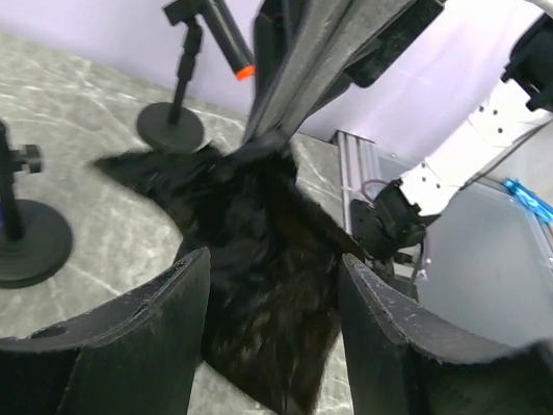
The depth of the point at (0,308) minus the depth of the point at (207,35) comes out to -276 mm.
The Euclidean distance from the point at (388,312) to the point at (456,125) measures 855 mm.
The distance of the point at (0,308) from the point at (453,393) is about 503 mm.
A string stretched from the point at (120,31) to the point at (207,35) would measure 154 mm.
